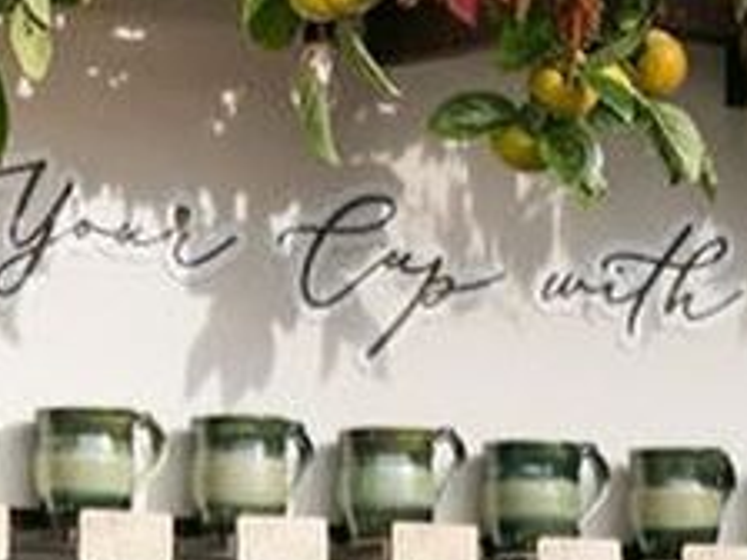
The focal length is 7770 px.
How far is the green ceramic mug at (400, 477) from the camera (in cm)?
654.3
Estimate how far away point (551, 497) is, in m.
6.651
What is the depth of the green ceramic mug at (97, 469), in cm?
634.2
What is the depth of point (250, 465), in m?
6.451
